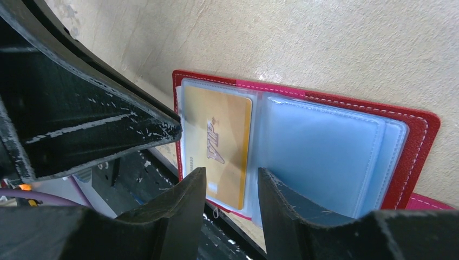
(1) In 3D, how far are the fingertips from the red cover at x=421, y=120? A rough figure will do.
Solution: Looks like 10 cm.
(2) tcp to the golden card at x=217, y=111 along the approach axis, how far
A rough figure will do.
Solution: The golden card is 3 cm ahead.
